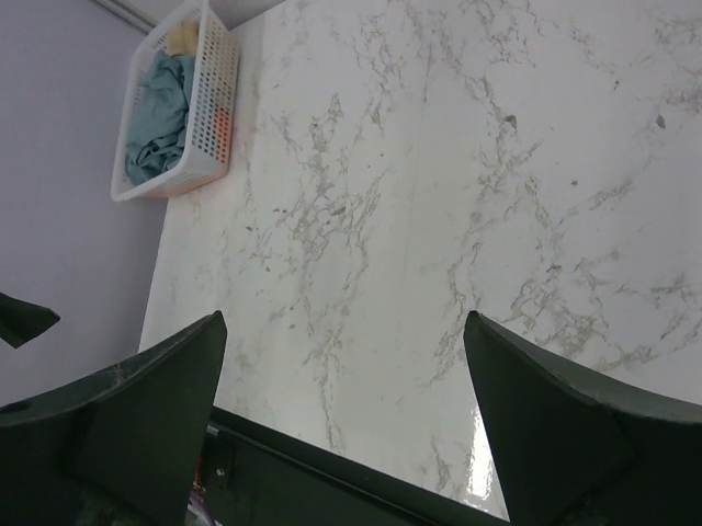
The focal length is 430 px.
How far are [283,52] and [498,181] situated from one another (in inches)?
18.86

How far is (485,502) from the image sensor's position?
0.391 meters

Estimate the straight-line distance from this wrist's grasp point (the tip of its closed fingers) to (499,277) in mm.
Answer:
313

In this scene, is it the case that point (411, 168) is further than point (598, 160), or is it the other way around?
point (411, 168)

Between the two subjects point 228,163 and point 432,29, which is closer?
point 432,29

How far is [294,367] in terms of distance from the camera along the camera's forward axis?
57.1 cm

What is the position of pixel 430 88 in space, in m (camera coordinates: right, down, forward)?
(0.099, -0.214, 0.520)

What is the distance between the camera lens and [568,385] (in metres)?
0.084

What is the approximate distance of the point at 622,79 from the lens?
1.270 ft

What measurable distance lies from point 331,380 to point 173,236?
0.490 m

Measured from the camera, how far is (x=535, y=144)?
42.6 centimetres

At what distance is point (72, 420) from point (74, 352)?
2.949 feet

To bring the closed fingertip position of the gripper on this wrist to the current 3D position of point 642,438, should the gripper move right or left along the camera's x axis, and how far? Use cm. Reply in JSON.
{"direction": "right", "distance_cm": 4.3}

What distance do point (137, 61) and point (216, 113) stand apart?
0.286 meters

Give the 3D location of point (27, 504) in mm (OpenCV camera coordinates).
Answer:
(-46, 35, 62)

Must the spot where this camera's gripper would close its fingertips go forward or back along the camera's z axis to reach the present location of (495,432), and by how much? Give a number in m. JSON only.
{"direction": "back", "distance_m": 0.029}

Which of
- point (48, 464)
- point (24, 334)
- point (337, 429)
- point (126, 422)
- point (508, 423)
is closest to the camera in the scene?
point (48, 464)

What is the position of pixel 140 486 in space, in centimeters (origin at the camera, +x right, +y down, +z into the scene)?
(-4.4, 4.7, 8.9)

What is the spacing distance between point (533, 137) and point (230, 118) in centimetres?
53.6

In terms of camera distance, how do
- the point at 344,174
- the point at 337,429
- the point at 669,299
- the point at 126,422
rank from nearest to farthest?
the point at 126,422
the point at 669,299
the point at 337,429
the point at 344,174

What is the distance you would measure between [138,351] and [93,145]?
16.55 inches

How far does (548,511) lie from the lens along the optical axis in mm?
89

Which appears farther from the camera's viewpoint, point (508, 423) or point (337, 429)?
point (337, 429)

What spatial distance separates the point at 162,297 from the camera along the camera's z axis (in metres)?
0.820

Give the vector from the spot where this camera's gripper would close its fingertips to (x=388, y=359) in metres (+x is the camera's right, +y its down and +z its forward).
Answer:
(0.047, 0.087, 0.334)

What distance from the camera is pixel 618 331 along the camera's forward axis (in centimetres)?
35.2

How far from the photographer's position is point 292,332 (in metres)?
0.587
